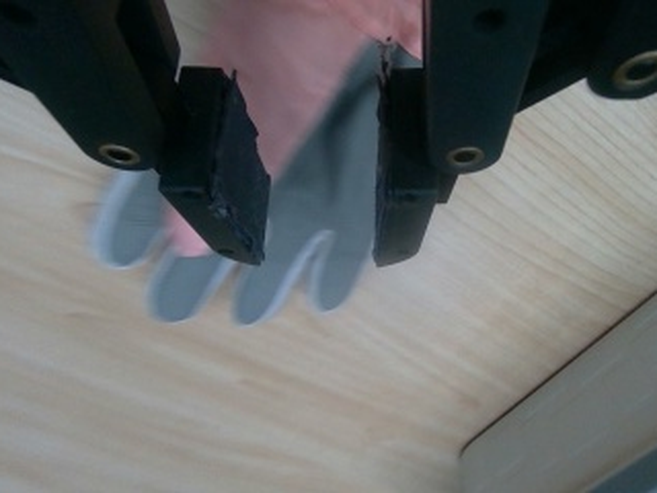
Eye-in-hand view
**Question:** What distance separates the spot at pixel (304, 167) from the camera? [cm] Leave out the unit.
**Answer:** 16.9

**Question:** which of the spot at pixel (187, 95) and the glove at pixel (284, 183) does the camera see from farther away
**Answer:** glove at pixel (284, 183)

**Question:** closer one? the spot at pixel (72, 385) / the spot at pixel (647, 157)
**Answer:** spot at pixel (647, 157)

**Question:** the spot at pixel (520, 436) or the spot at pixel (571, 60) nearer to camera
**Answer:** spot at pixel (571, 60)

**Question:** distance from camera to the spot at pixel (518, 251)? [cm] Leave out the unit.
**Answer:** 22.3

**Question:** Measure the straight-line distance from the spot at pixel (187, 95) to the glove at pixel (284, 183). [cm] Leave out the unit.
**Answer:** 9.3

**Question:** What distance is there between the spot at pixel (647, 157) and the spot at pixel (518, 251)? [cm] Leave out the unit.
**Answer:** 7.3

